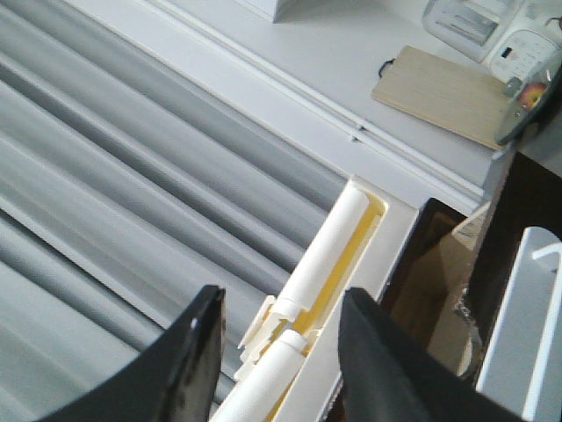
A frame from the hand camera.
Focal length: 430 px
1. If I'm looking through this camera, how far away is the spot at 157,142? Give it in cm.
Roughly 108.5 cm.
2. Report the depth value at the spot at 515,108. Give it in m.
Maybe 1.146 m.
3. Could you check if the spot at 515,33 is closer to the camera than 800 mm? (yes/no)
no
